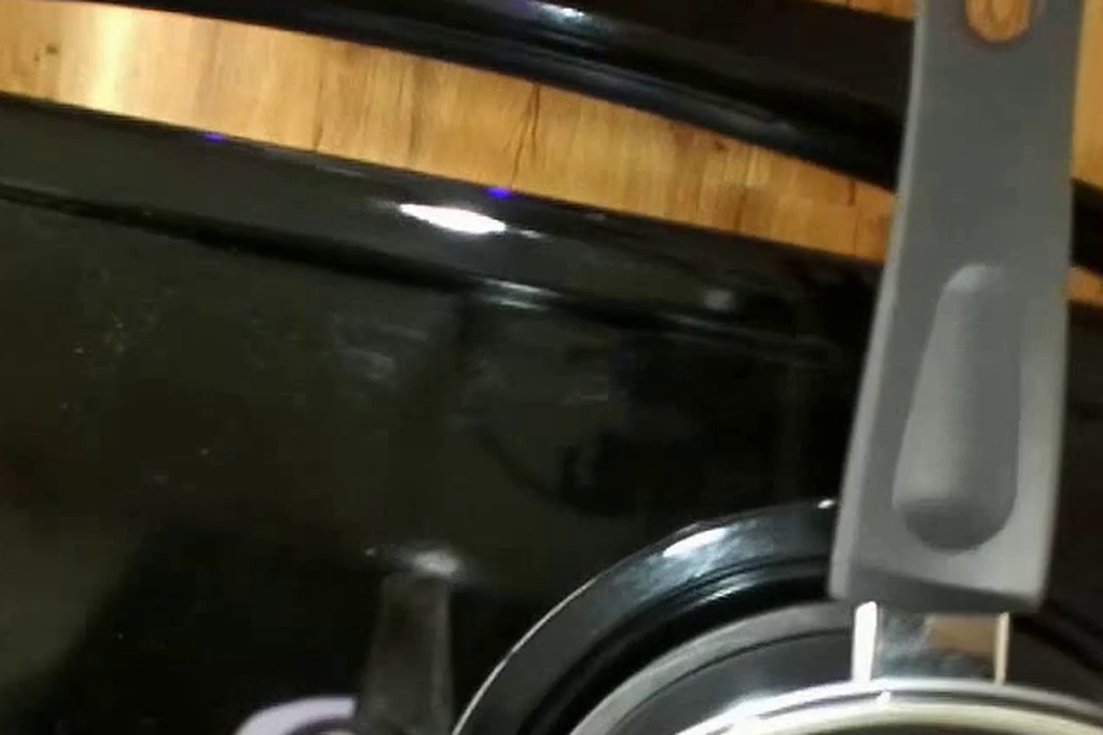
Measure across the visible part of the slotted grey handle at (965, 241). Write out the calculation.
Actual size: about 3.1 cm
Endpoints: (893, 232), (1068, 256)
Size in the image = sqrt((1068 - 893)^2 + (256 - 232)^2) = 177 px
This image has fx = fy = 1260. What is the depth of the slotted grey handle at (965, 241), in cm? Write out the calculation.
Depth = focal length * actual size / size in the image = 1260 * 3.1 / 177 = 22.1 cm
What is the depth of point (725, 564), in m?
0.324
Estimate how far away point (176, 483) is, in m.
0.339
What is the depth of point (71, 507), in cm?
34.3
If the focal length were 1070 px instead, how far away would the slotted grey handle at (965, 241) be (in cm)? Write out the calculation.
Depth = focal length * actual size / size in the image = 1070 * 3.1 / 177 = 18.7 cm
